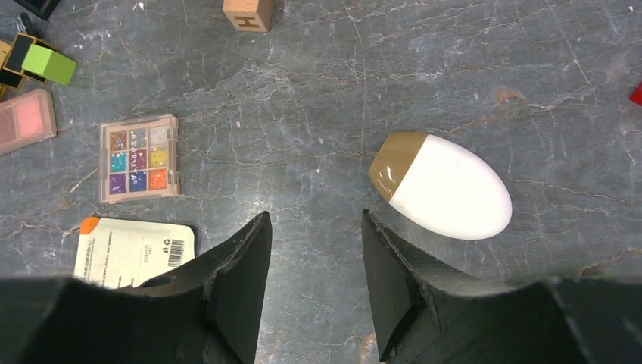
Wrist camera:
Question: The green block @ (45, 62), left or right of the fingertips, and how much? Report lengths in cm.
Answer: Left by 24.3 cm

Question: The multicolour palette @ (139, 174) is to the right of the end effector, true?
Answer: No

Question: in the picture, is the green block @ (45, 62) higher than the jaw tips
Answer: Yes

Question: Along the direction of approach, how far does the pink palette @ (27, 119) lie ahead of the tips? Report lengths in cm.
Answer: 15.8 cm

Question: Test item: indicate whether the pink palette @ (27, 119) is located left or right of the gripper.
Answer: Left

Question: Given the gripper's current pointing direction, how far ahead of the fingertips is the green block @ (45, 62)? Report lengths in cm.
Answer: 18.4 cm

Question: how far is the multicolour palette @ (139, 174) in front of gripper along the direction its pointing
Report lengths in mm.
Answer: 102 mm

